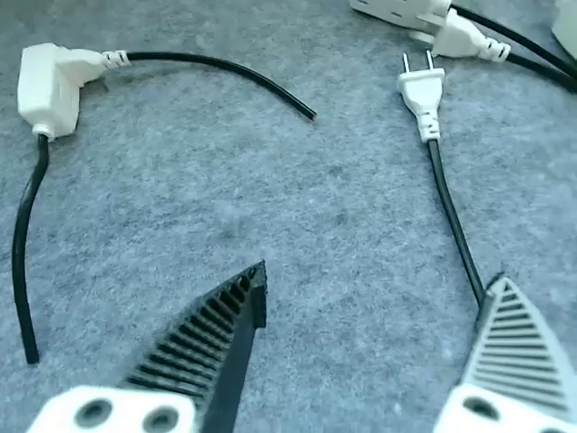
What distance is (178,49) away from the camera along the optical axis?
0.260 meters

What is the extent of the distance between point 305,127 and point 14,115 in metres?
0.189

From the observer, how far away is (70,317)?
0.206m

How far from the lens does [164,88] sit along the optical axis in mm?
250

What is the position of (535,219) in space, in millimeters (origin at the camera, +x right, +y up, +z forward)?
(113, -1, 187)

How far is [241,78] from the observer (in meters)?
0.244

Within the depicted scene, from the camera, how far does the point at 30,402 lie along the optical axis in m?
0.194

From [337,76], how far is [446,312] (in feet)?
0.459

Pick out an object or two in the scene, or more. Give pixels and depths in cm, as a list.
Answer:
- loose two-prong plug (421, 86): 21.2 cm

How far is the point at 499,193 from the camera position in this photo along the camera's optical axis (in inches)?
7.66

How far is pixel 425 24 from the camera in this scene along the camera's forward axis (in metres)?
0.220

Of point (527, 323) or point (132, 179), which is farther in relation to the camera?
point (132, 179)

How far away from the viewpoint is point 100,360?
19.6 cm

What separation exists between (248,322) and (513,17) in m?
0.228

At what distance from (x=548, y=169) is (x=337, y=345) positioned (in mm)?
131

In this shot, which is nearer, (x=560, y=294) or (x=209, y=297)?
(x=209, y=297)

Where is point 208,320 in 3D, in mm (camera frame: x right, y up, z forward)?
(-20, -26, 102)

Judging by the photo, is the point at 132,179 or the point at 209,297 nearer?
the point at 209,297
